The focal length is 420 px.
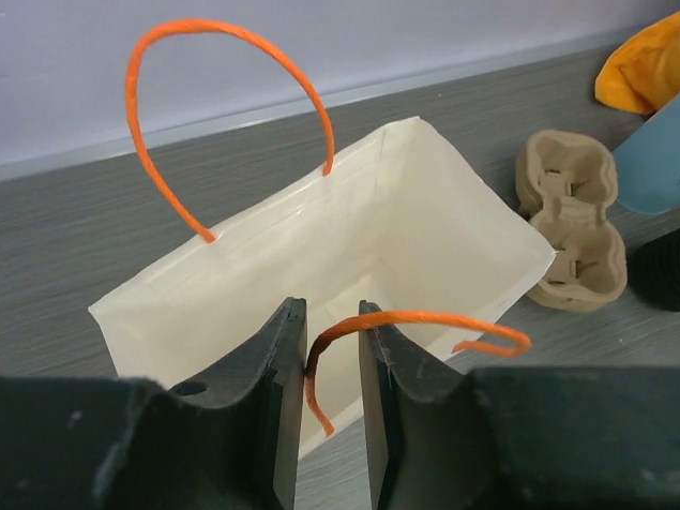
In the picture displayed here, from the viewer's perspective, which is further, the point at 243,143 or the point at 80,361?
the point at 243,143

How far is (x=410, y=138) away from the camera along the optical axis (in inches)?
10.86

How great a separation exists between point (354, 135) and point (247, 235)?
1.176 ft

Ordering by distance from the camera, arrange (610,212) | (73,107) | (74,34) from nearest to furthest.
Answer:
(74,34)
(73,107)
(610,212)

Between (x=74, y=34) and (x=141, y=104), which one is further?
(x=141, y=104)

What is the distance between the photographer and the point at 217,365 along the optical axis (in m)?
0.09

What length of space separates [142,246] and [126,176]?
10.1cm

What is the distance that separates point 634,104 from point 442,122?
297 mm

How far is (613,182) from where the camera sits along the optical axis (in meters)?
0.48

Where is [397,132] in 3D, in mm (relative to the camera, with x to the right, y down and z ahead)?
(37, -78, 267)

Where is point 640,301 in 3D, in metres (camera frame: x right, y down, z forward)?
(0.366, 0.057, 0.505)

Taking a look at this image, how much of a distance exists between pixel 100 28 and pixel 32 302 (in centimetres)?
29.9

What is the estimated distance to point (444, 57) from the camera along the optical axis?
24.56 inches

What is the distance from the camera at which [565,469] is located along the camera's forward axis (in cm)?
3.0

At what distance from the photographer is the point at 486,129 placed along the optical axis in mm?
587

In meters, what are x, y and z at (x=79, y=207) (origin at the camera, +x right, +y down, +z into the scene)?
(-0.313, -0.057, 0.502)

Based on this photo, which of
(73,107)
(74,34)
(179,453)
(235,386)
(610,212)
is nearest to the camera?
(179,453)

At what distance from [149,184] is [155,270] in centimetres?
33.9

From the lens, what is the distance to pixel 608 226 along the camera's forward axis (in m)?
0.46

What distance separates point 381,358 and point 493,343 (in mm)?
421

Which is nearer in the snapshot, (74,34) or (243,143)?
(74,34)

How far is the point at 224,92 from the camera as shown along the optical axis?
21.61 inches

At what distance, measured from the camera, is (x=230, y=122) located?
1.859ft
